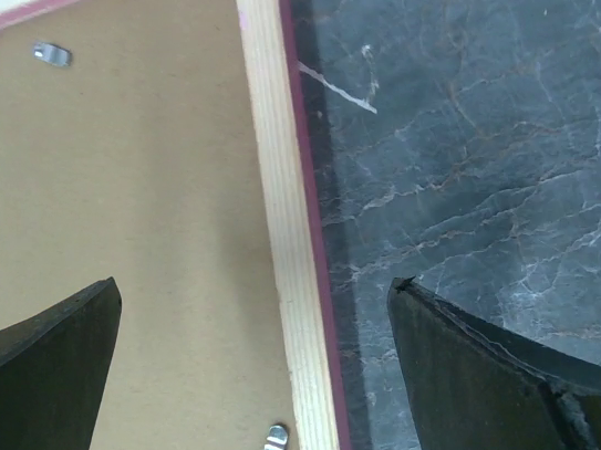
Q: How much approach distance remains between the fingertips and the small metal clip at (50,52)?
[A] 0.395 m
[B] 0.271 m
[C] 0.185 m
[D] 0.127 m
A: [D]
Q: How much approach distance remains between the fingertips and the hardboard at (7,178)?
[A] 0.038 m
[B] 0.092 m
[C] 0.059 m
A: [B]
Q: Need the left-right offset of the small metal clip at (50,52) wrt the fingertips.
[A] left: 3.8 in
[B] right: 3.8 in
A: [A]
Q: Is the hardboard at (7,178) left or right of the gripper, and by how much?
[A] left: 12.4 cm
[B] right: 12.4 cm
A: [A]
